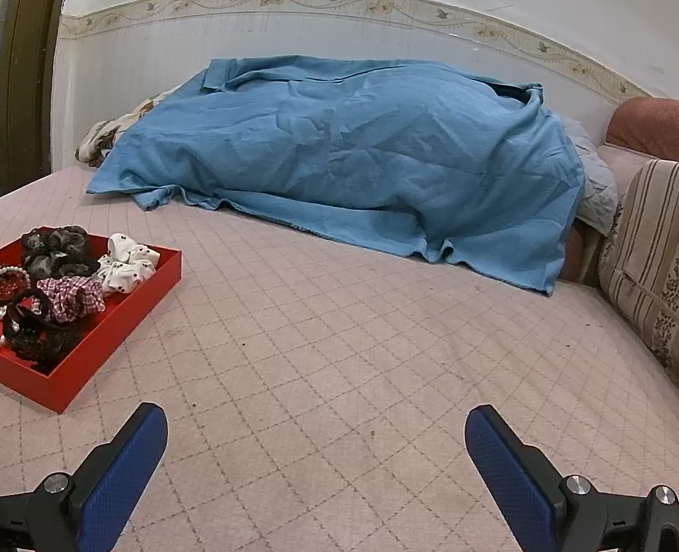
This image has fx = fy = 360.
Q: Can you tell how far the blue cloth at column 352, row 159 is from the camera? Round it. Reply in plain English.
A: Seen from the camera, the blue cloth at column 352, row 159 lies at a depth of 0.62 m.
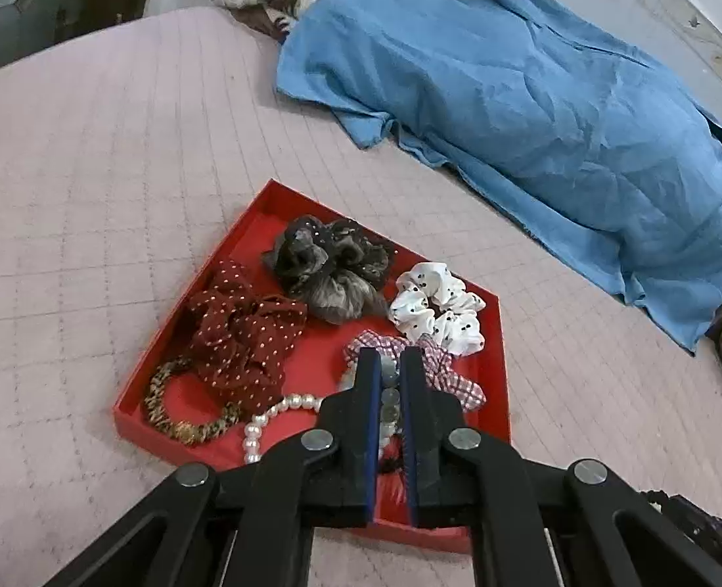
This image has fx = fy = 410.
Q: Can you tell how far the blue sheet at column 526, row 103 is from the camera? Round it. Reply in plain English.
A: Seen from the camera, the blue sheet at column 526, row 103 lies at a depth of 0.54 m.
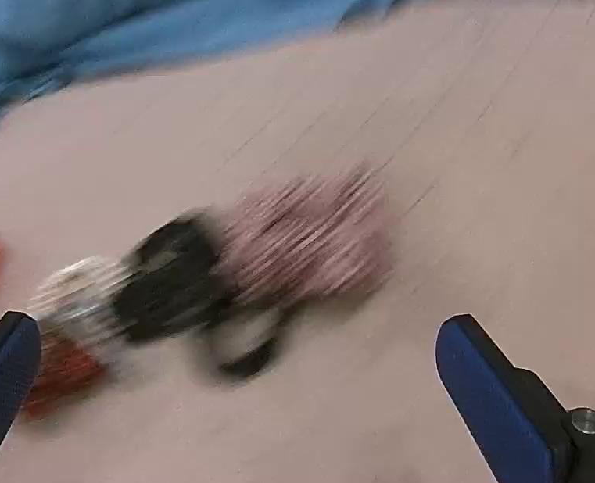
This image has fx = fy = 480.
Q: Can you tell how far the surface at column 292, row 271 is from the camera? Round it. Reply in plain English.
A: Seen from the camera, the surface at column 292, row 271 lies at a depth of 0.24 m.
